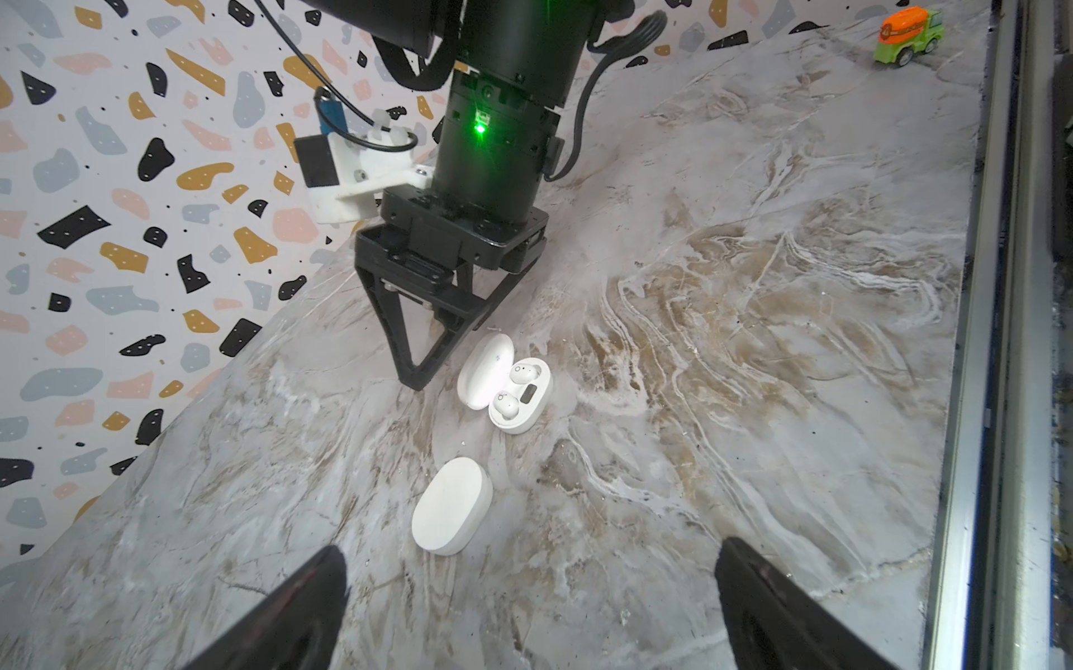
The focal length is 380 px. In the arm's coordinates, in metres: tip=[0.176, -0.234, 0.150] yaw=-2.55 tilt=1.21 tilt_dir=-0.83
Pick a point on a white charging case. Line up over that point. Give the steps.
White charging case: pixel (456, 498)
Where the gripper would land: (621, 638)
Offset right in the image ≈ -0.093 m
Offset up in the image ≈ 0.072 m
Image right, in the arm's axes = (cos(yaw), sin(yaw)) = (cos(-2.55), sin(-2.55)) = (-0.830, -0.558)
Image up, in the arm's axes = (-sin(yaw), cos(yaw)) = (0.558, -0.830)
Move = offset right * image right + offset up * image up = -0.093 * (-0.830, -0.558) + 0.072 * (0.558, -0.830) = (0.117, -0.008) m
Target = tip + move = (0.176, -0.234) + (0.117, -0.008) = (0.293, -0.242) m
Length of the move = sqrt(0.117^2 + (-0.008)^2) = 0.117 m
Lined up before the move (within 0.02 m)? 0.117 >= 0.02, so no
